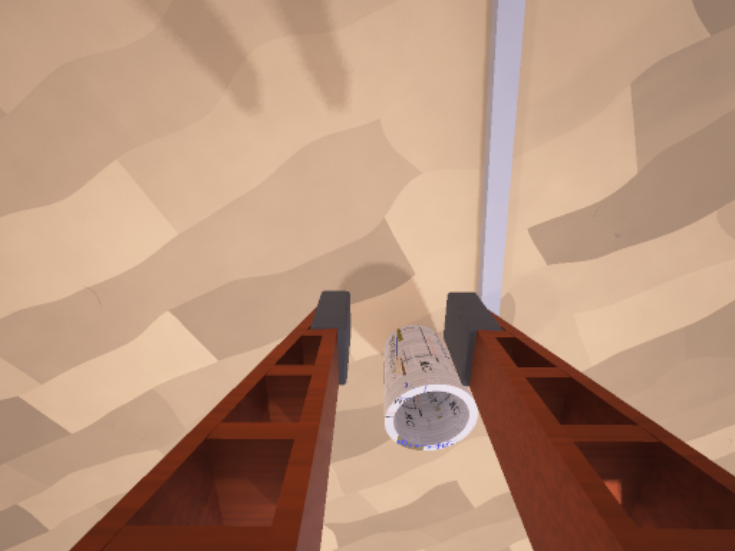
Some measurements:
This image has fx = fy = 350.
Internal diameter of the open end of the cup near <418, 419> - 3.9 cm
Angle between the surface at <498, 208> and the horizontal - 0°
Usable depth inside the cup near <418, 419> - 5.2 cm
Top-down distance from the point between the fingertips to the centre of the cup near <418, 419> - 8.9 cm
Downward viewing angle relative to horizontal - 63°
